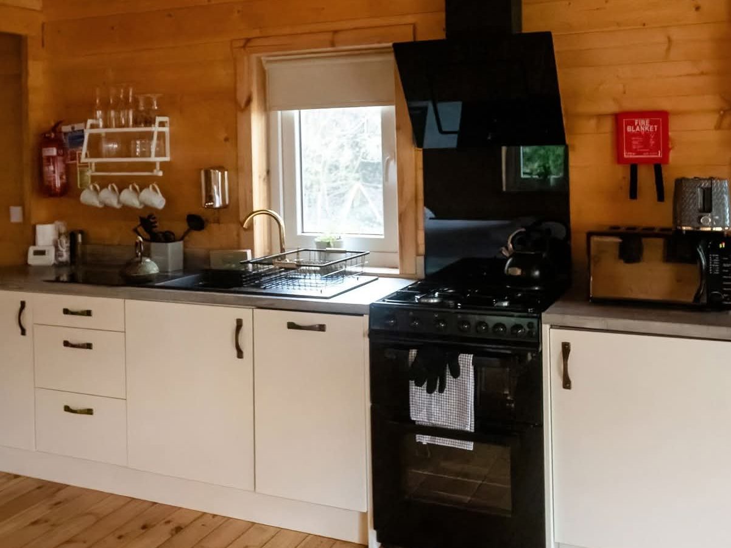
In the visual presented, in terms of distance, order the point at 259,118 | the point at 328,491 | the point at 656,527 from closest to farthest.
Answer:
the point at 656,527 → the point at 328,491 → the point at 259,118

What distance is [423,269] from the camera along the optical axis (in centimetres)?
329

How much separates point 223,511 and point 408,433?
91cm

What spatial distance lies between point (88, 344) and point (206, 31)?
1462mm

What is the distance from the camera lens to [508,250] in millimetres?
3061

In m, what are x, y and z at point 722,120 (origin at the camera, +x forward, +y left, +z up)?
(2.77, -1.21, 0.52)

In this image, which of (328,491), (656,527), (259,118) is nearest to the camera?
(656,527)

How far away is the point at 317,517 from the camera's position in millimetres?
2957

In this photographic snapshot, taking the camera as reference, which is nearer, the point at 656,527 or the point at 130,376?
the point at 656,527

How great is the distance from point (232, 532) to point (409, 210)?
1.41 metres

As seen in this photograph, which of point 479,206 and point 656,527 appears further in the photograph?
point 479,206

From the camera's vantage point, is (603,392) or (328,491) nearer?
(603,392)

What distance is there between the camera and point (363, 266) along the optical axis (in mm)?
3469

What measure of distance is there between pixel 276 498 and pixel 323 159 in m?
1.49

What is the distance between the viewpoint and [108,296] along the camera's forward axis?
3218 millimetres

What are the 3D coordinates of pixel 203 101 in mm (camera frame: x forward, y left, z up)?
(3650, 728, 778)

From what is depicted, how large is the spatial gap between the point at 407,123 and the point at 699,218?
3.96 feet

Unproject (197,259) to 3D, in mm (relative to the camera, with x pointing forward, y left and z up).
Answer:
(3730, 775, 69)

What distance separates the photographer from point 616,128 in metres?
2.91

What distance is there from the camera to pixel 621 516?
2.46 metres

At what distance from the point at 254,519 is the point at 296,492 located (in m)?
0.26

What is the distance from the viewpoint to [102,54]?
3.87m

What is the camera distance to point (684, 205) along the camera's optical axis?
8.44 ft
